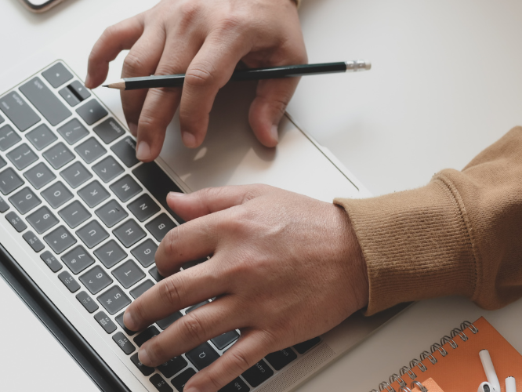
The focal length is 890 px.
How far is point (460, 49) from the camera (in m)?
0.701
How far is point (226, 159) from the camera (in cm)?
64.2
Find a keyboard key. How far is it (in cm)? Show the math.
Position in the image: (157, 183)
Edge pixels: (142, 165), (183, 222)
Span in pixels = sqrt((183 - 142)^2 + (222 - 165)^2) = 70 px
True span ≈ 4.9 cm
Distance from the camera = focal length * true span / span in pixels = 890 * 4.9 / 70 = 62.3 cm
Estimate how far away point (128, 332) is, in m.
0.567
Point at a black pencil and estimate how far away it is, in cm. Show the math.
Position in the image: (244, 74)
Edge pixels: (103, 85), (371, 64)
Span in pixels = sqrt((371 - 103)^2 + (85 - 64)^2) = 269 px
True span ≈ 19.7 cm
Distance from the camera = focal length * true span / span in pixels = 890 * 19.7 / 269 = 65.2 cm
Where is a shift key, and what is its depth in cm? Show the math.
Position in the image: (45, 101)
Edge pixels: (27, 81), (63, 119)
Span in pixels = sqrt((63 - 27)^2 + (119 - 81)^2) = 52 px
True span ≈ 3.8 cm
Distance from the camera = focal length * true span / span in pixels = 890 * 3.8 / 52 = 65.0 cm
